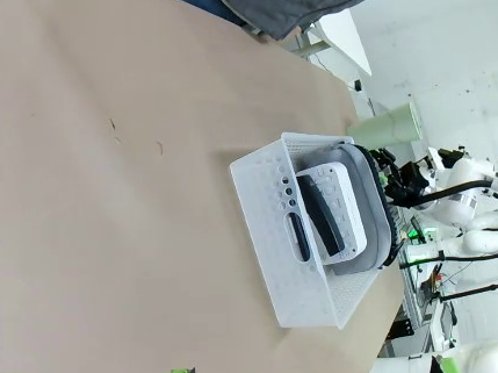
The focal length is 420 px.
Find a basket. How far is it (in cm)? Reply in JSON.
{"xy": [300, 292], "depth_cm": 44.6}
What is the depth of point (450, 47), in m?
2.750
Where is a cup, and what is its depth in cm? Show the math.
Location: (387, 129)
Opposite edges: (379, 115), (389, 146)
Size in the image = sqrt((389 - 379)^2 + (146 - 115)^2) = 33 px
Actual size ≈ 7.3 cm
Distance from the camera = focal length * actual size / size in the image = 420 * 7.3 / 33 = 92.9 cm
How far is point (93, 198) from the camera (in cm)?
27.6
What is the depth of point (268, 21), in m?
0.552
